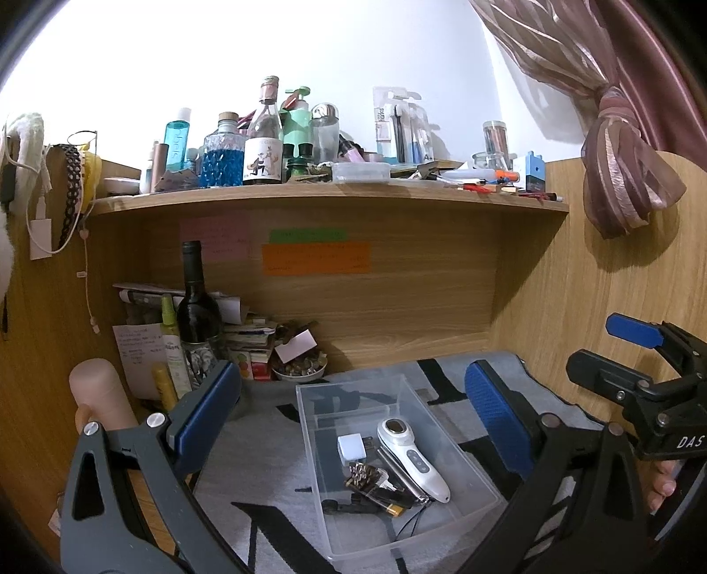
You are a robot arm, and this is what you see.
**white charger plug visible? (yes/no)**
yes

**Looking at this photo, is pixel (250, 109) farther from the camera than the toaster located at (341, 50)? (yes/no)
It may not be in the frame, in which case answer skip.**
skip

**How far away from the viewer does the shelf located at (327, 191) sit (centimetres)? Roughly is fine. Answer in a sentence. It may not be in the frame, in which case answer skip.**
The camera is separated from the shelf located at (327, 191) by 29 cm.

